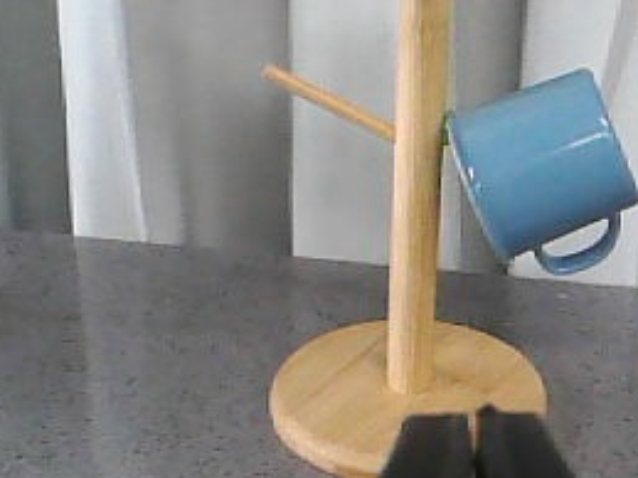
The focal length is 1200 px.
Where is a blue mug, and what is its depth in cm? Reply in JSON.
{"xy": [538, 156], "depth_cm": 50.4}
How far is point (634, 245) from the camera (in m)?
0.70
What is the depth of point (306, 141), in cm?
72.1
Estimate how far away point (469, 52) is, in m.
0.69
